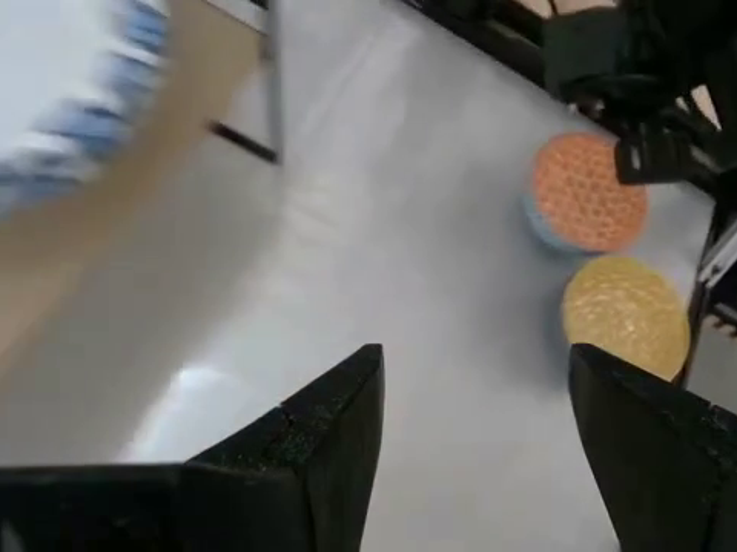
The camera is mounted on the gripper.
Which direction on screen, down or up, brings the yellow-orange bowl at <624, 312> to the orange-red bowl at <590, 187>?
up
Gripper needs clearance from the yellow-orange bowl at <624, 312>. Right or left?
left
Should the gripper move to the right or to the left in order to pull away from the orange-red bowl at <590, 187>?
left
